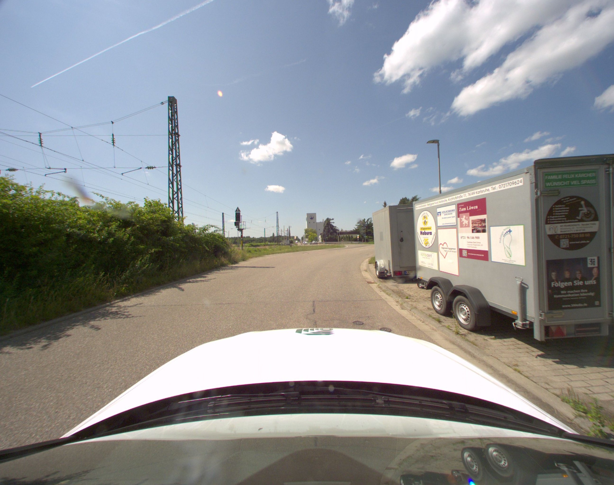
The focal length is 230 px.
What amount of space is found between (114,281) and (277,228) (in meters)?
67.5

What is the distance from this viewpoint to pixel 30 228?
5.00 metres

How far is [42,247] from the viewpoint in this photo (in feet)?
17.5

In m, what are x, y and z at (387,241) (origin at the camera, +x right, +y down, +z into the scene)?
(2.68, 0.03, 8.13)

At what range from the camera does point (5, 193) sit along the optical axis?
5142mm

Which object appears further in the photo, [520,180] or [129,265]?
[129,265]

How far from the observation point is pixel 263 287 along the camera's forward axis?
24.7 feet

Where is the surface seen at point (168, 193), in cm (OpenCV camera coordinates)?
(-898, -298, 1446)

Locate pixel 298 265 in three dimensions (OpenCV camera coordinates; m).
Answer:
(-0.77, 1.41, 13.49)

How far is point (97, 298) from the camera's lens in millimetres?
5568

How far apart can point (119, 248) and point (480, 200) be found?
9.61m

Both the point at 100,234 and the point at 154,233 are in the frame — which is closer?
the point at 100,234

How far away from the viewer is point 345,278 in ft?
30.0

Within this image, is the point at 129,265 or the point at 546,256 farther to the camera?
the point at 129,265

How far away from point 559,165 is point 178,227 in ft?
40.3

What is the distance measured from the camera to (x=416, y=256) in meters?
5.80

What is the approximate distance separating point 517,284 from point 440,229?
6.06 feet

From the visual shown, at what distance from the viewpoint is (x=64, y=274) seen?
5.83 metres

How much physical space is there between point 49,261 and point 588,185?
966 centimetres

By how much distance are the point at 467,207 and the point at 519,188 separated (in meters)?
0.96

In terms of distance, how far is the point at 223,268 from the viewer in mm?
12402

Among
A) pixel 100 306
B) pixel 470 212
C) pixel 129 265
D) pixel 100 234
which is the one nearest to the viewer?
pixel 470 212

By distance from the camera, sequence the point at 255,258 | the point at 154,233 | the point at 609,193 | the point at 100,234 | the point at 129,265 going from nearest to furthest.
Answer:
the point at 609,193 < the point at 100,234 < the point at 129,265 < the point at 154,233 < the point at 255,258
